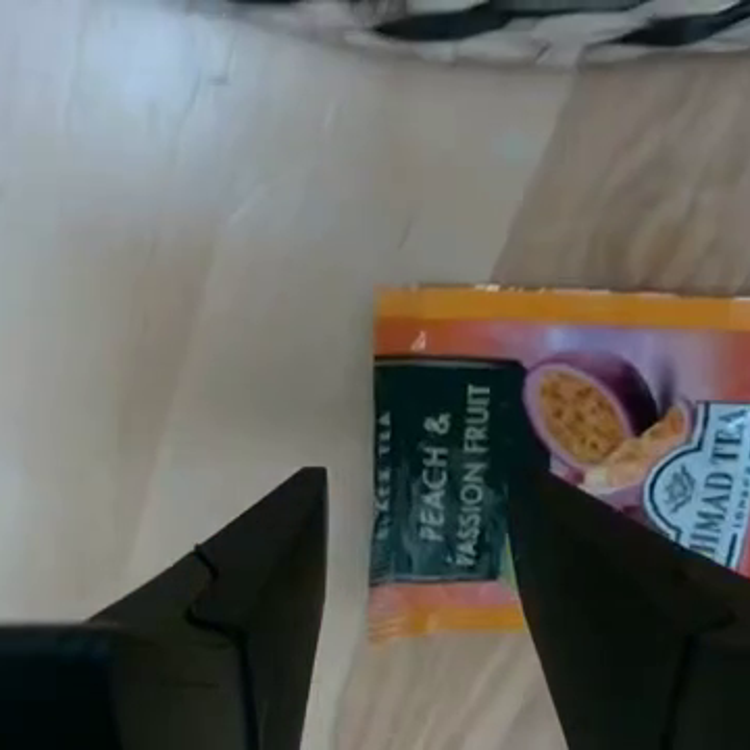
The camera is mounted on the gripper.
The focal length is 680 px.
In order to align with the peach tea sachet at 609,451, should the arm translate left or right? Right.
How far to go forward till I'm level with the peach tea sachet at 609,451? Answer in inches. 0.3 in.
